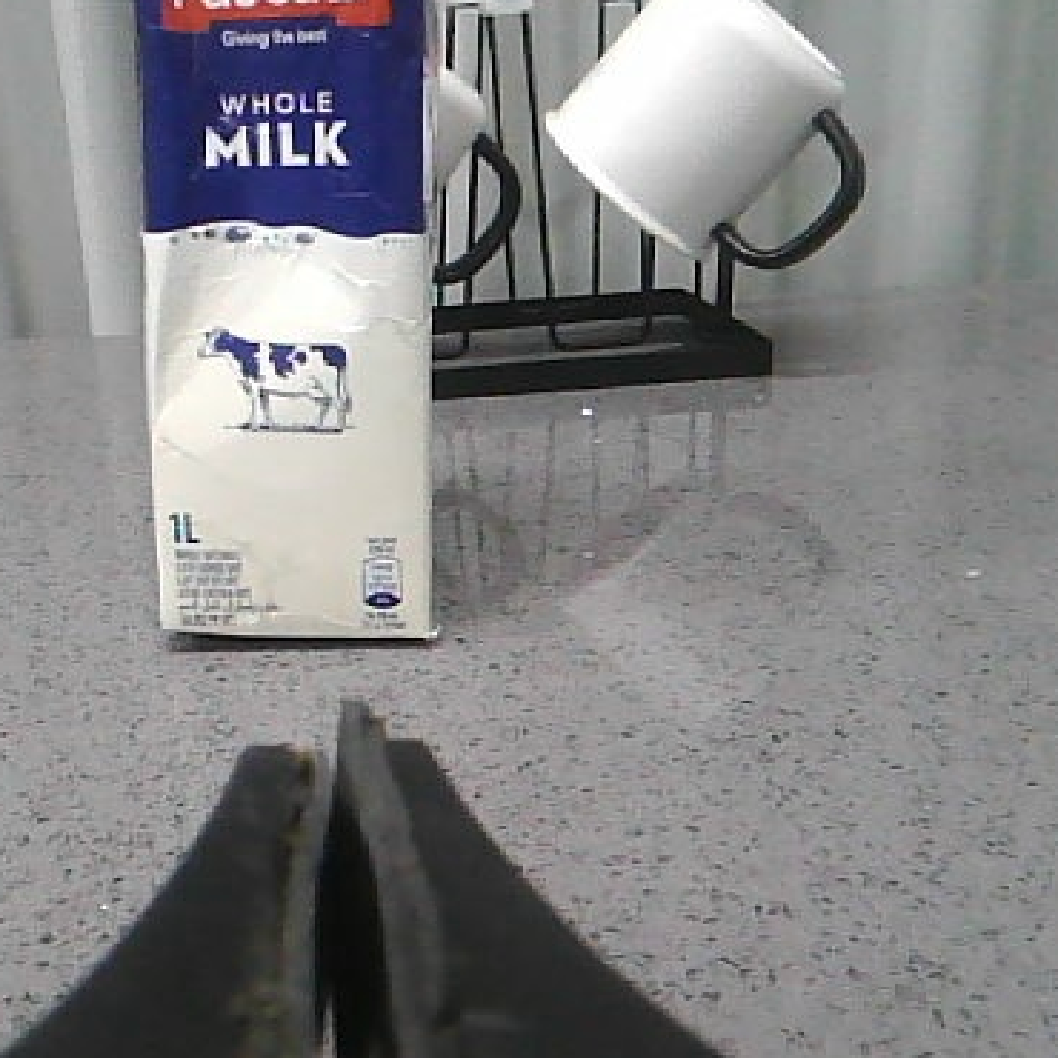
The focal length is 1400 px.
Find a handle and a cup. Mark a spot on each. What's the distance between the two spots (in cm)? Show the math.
Handle: at (853, 172), depth: about 55.7 cm
Cup: at (707, 95), depth: about 54.8 cm
Offset in the image plane: about 6.6 cm
Depth offset = 55.7 - 54.8 = 0.9 cm
Straight-line distance = sqrt(offset in the image plane^2 + depth offset^2) = sqrt(6.6^2 + 0.9^2) = 6.7 cm
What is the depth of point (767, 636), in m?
0.374
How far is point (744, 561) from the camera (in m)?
0.423
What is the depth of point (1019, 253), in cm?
79.7
